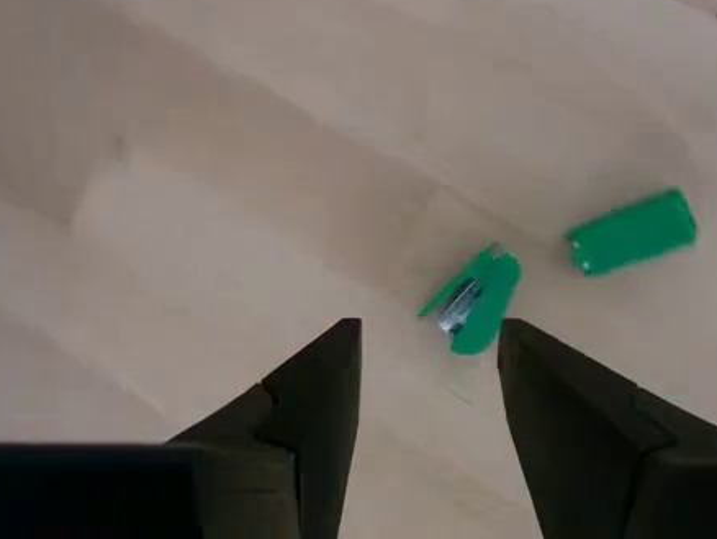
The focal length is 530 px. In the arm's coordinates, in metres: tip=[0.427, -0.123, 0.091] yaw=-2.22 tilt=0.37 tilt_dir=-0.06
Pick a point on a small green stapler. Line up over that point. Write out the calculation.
Small green stapler: at (473, 297)
Spot straight below the gripper: (458, 291)
Error right in the picture ≈ 0.005 m
Error up in the picture ≈ -0.002 m
Picture right, in the arm's axes = (cos(yaw), sin(yaw)) = (cos(-2.22), sin(-2.22)) = (-0.605, -0.797)
Picture up, in the arm's axes = (-sin(yaw), cos(yaw)) = (0.797, -0.605)
Move = error right · picture right + error up · picture up = 0.005 · (-0.605, -0.797) + (-0.002) · (0.797, -0.605) = (-0.005, -0.003) m
Target = tip + move = (0.427, -0.123) + (-0.005, -0.003) = (0.422, -0.126) m
Length of the move = √((-0.005)² + (-0.003)²) = 0.006 m
Already lined up (within 0.02 m)? 0.006 < 0.02, so yes
